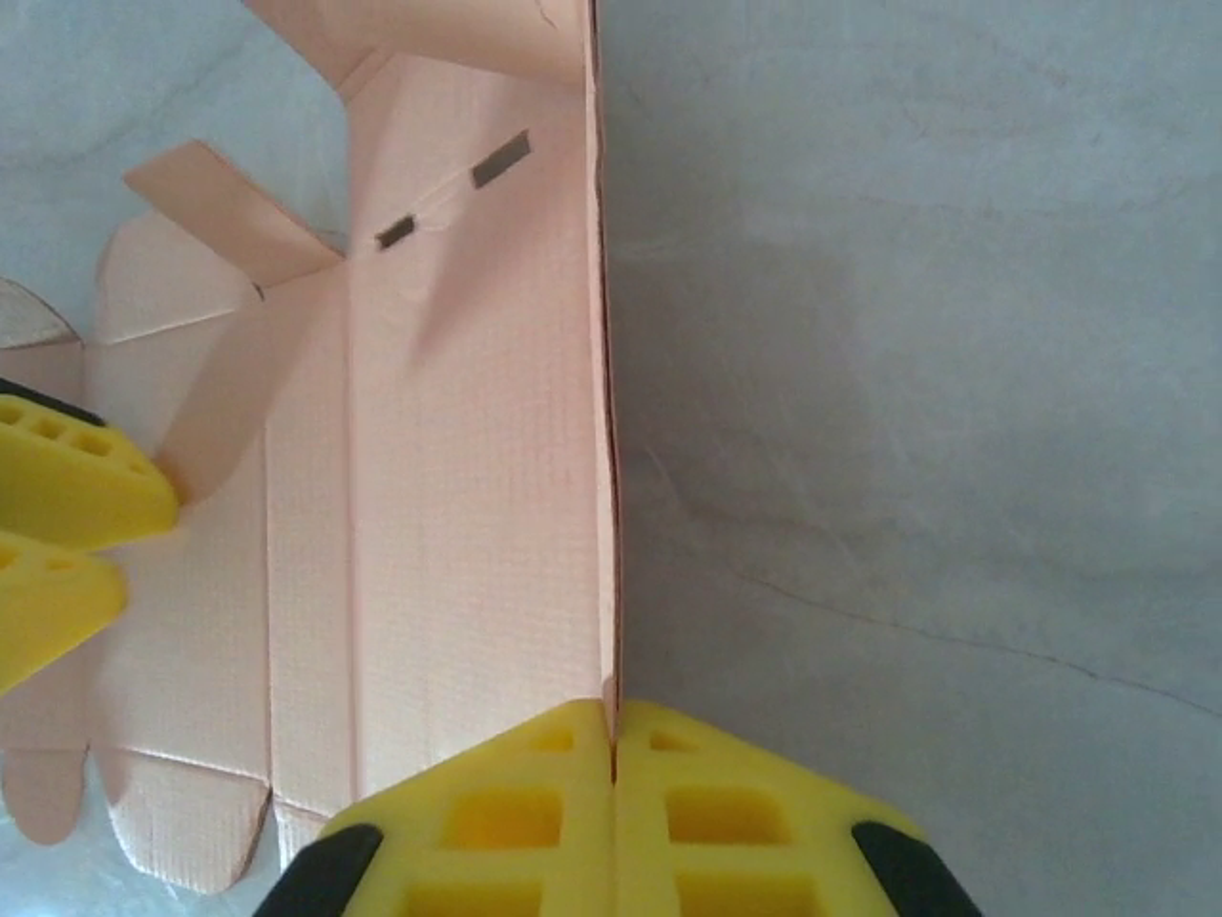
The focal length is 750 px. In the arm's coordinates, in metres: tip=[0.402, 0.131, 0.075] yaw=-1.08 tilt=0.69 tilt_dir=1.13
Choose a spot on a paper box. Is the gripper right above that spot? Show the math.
Paper box: at (375, 421)
Where the gripper would land: (751, 658)
Offset right in the picture ≈ -0.091 m
Offset up in the picture ≈ 0.052 m
Picture right, in the arm's axes = (cos(yaw), sin(yaw)) = (cos(-1.08), sin(-1.08)) = (0.471, -0.882)
Picture up, in the arm's axes = (-sin(yaw), cos(yaw)) = (0.882, 0.471)
Move = offset right × picture right + offset up × picture up = -0.091 × (0.471, -0.882) + 0.052 × (0.882, 0.471) = (0.003, 0.105) m
New position = tip + move = (0.402, 0.131) + (0.003, 0.105) = (0.405, 0.236) m
Distance to move = √(0.003² + 0.105²) = 0.105 m
Lined up (within 0.02 m)? 0.105 ≥ 0.02, so no
